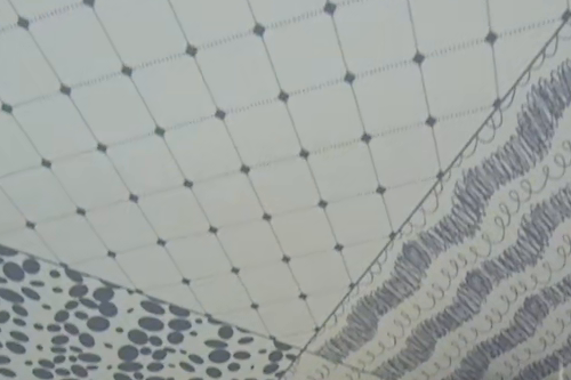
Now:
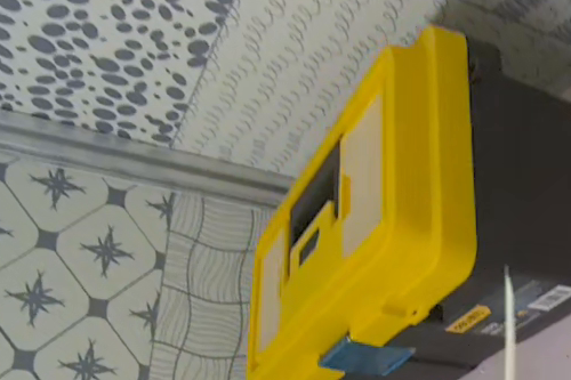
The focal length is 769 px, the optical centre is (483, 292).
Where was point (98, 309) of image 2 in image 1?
out of view
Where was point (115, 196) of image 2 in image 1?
out of view
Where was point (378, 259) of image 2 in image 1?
out of view
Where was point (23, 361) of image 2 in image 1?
out of view
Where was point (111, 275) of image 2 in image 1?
out of view
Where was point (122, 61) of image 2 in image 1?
out of view
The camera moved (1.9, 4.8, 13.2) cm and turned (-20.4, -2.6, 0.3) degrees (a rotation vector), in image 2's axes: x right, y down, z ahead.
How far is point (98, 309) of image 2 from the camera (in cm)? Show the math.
In image 1: out of view, so can't triangulate
Depth by eye ≈ 78.7 cm
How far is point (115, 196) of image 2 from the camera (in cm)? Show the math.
In image 1: out of view, so can't triangulate
Depth by eye ≈ 82.2 cm
